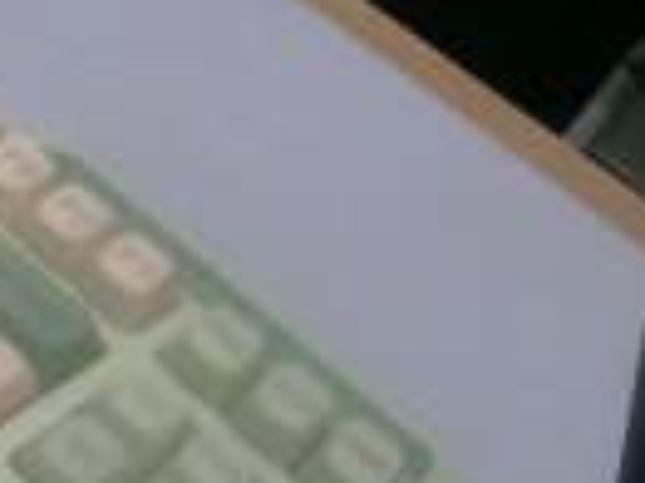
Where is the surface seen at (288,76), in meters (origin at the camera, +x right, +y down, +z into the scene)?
(-0.015, -0.064, 0.433)

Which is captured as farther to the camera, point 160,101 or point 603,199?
point 603,199

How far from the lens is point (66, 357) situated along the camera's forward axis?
8.38 inches

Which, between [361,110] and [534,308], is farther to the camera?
[361,110]

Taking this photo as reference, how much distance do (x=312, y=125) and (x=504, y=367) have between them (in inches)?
4.71

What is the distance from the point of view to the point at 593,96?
68.23 inches

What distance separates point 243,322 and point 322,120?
0.636 feet

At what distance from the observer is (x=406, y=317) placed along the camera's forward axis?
34.4 cm

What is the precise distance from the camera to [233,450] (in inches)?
8.24

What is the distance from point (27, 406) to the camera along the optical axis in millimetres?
205

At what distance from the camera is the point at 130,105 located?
363mm

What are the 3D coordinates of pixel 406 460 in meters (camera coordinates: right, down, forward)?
(0.018, 0.049, 0.242)

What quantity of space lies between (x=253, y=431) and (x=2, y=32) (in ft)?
0.66

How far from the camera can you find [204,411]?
0.22 meters

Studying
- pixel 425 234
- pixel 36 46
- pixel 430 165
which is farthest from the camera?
pixel 430 165

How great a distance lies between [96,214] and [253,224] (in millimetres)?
108

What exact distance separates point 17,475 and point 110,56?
8.63 inches

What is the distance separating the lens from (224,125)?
382 millimetres

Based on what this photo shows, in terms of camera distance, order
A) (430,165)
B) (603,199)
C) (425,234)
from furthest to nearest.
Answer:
1. (603,199)
2. (430,165)
3. (425,234)

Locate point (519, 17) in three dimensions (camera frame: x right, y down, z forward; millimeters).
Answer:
(302, -352, 1826)

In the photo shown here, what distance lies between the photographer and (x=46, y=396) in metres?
0.21

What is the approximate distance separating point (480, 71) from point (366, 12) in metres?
1.35

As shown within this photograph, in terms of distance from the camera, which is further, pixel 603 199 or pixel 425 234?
pixel 603 199
